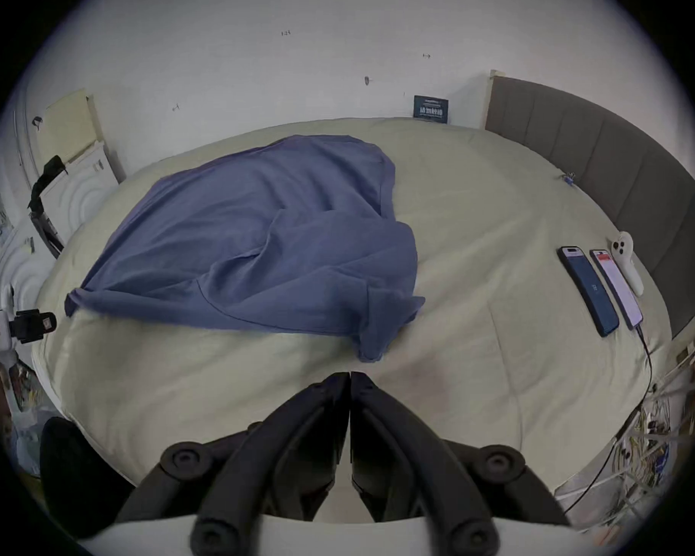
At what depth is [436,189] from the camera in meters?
0.304

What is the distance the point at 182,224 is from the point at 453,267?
1.264 feet

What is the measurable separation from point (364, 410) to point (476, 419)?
114mm

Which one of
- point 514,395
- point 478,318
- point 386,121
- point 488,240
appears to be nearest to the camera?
point 514,395

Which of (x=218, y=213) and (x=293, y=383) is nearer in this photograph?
(x=293, y=383)

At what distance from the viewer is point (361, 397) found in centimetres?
7.9

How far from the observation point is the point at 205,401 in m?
0.137

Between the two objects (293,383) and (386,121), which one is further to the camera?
(386,121)

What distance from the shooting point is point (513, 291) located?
0.597ft

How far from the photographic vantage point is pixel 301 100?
0.744 m

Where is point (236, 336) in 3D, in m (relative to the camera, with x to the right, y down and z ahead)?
(-0.099, 0.051, 0.171)

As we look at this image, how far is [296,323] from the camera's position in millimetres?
165

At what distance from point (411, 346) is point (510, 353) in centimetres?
9.3

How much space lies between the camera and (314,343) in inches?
6.39

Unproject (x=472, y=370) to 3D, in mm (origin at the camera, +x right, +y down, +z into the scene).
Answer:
(98, 73, 143)

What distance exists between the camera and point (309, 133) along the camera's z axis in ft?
1.904

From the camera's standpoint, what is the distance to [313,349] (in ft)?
0.527

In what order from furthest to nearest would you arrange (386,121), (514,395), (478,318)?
1. (386,121)
2. (478,318)
3. (514,395)

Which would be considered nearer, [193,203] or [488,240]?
[488,240]

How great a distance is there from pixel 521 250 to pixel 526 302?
0.082 meters

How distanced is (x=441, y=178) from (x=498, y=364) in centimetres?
30.7

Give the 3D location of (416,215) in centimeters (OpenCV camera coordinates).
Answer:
(8.8, -8.0, 26.1)

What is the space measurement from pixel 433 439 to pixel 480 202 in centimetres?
33.5
